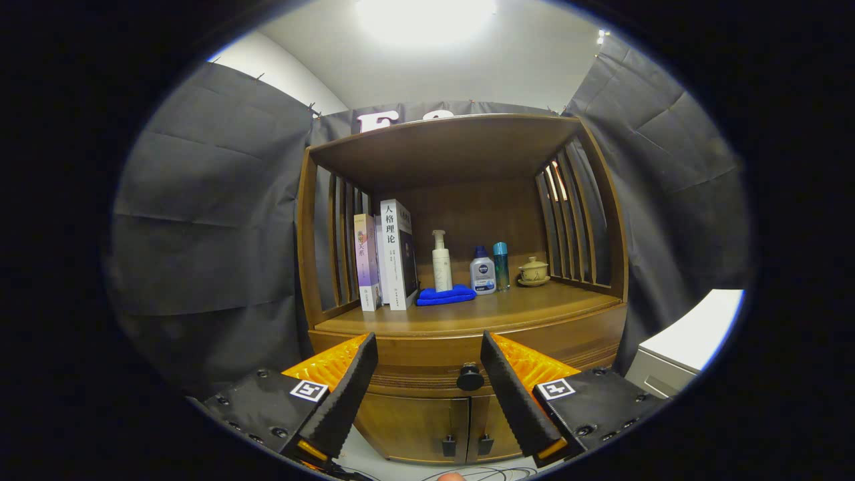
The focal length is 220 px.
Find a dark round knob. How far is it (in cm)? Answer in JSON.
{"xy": [470, 381], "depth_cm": 24.4}
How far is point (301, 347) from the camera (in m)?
0.710
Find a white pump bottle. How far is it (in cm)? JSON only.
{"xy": [441, 252], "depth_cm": 54.8}
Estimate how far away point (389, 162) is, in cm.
46.5
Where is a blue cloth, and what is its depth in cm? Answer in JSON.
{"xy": [431, 298], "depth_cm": 47.7}
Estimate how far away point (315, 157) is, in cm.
36.7
